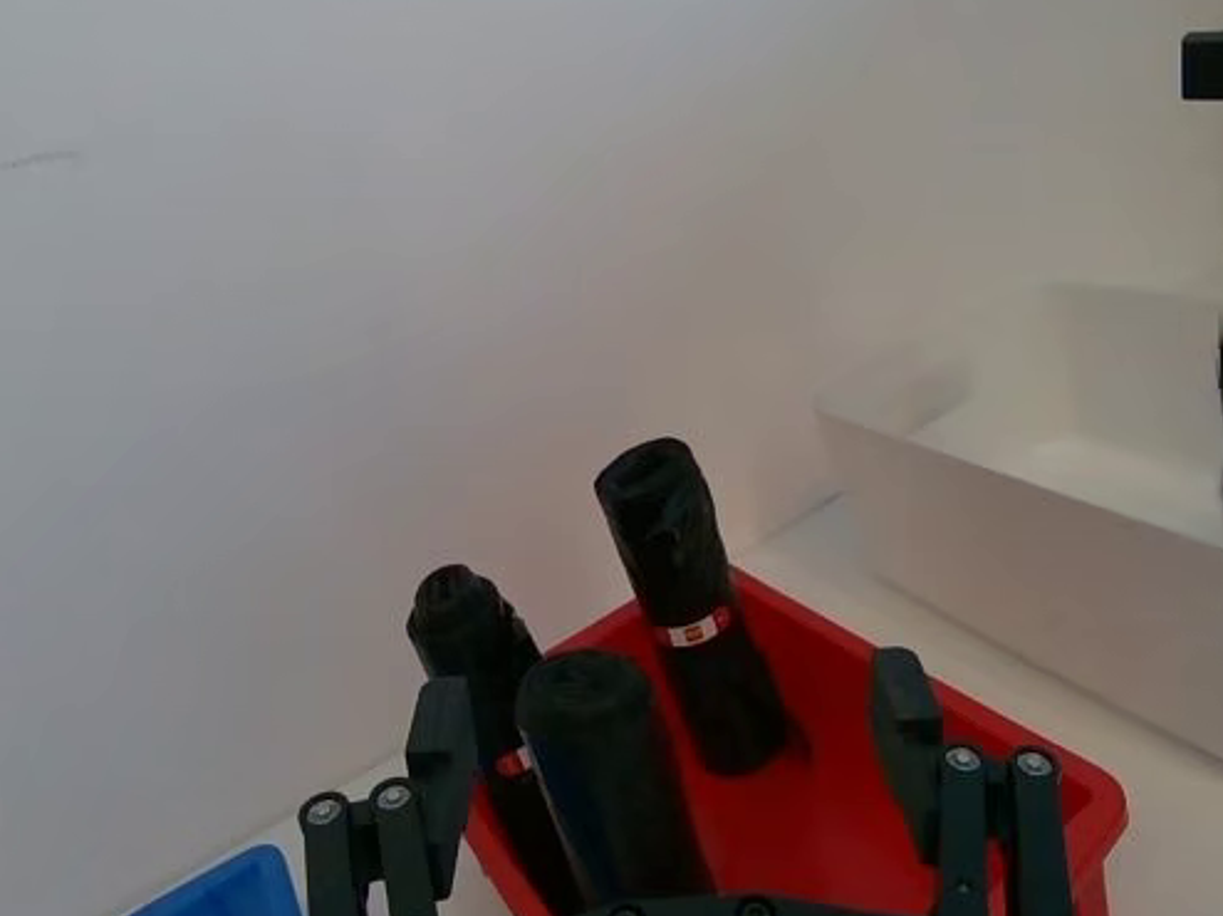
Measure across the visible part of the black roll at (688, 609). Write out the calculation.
Physical size ~ 3.7 cm
Edges: (653, 623), (734, 593)
Apparent size = sqrt((734 - 653)**2 + (623 - 593)**2) = 86 px
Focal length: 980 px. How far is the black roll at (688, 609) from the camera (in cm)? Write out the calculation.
Depth = focal length * physical size / apparent size = 980 * 3.7 / 86 = 42.2 cm
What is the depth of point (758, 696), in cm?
43.6
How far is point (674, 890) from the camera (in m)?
0.30
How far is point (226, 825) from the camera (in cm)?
50.5
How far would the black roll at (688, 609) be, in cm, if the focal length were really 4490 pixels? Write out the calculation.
Depth = focal length * physical size / apparent size = 4490 * 3.7 / 86 = 193.2 cm
